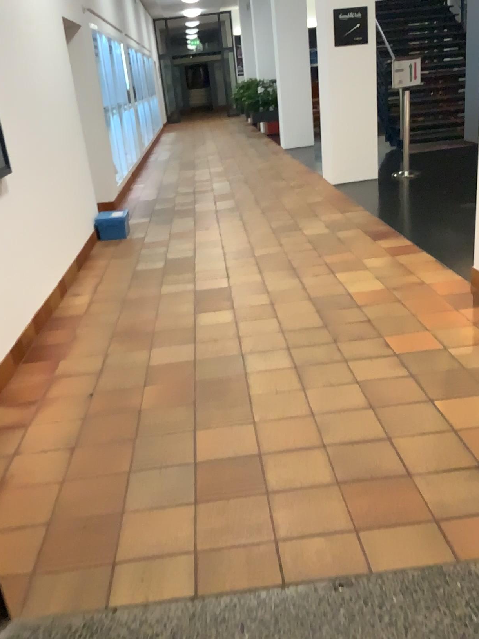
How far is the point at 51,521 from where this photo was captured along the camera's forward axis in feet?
7.07

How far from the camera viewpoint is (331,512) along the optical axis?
2.04m

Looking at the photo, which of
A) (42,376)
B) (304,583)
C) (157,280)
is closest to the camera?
(304,583)

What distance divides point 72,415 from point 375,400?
1370 mm

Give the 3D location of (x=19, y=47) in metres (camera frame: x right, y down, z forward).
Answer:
(-1.51, -1.86, 4.31)

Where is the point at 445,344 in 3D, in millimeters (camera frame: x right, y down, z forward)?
(1031, 126, 3127)

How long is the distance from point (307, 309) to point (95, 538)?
6.99 ft

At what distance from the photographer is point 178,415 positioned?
9.10 ft

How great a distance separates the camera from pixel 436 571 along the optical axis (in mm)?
1763

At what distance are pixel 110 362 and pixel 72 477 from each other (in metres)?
1.07

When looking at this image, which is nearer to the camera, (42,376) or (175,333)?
(42,376)

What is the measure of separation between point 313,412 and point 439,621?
1147 millimetres

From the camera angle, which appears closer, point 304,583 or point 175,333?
point 304,583

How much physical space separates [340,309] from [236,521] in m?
1.96

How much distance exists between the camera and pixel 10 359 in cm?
348

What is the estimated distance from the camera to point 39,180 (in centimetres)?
438

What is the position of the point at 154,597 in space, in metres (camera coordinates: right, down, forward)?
(-0.25, 0.81, 1.81)

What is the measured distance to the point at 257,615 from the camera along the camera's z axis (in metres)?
1.67

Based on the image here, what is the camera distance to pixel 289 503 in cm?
210

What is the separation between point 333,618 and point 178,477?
0.85 metres

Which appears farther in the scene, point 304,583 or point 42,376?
point 42,376

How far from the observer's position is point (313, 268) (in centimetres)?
459

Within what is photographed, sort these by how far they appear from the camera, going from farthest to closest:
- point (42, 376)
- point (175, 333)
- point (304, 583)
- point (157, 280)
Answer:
1. point (157, 280)
2. point (175, 333)
3. point (42, 376)
4. point (304, 583)
